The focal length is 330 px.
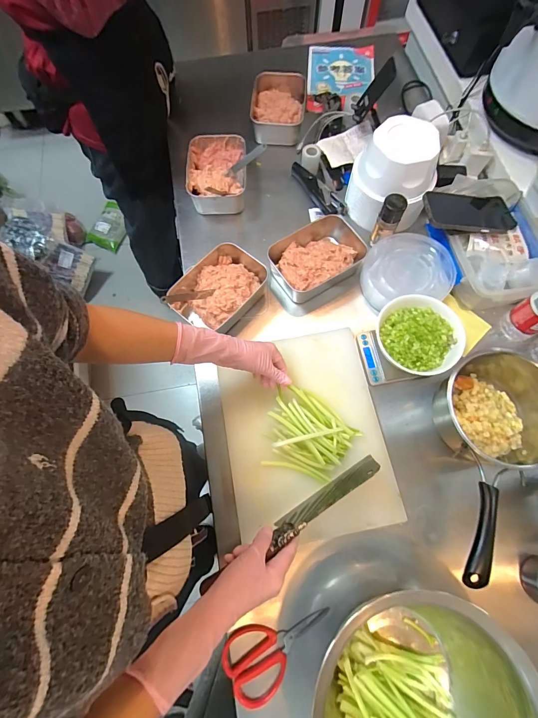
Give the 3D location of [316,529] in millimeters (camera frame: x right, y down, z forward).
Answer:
(75, 267, 517)

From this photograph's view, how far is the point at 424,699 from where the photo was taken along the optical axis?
460 millimetres

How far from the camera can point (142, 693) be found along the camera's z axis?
31.0 centimetres

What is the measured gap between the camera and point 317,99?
903 millimetres

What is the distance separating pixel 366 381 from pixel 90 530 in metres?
0.495

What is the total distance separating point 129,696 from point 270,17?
264.4 centimetres

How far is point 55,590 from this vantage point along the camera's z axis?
21.2 cm

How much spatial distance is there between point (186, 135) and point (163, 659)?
1060mm

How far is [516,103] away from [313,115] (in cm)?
46.0

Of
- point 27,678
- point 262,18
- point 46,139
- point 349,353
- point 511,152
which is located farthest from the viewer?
point 46,139

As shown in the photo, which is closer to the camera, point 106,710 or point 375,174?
point 106,710

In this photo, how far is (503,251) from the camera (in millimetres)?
671

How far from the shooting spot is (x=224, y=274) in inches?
25.36

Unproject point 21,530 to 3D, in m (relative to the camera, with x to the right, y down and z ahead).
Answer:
(-0.148, 0.102, 0.197)

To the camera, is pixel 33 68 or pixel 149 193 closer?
pixel 33 68

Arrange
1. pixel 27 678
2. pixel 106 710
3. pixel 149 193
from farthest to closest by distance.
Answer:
pixel 149 193 → pixel 106 710 → pixel 27 678

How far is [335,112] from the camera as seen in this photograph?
0.851 meters

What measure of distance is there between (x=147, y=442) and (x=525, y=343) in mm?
724

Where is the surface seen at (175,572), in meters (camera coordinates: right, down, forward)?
(-0.107, 0.245, 0.379)

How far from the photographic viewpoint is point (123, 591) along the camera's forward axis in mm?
253

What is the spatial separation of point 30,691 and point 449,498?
0.601 metres

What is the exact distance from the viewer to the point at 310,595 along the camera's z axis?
24.18 inches

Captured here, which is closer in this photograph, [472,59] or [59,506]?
[59,506]
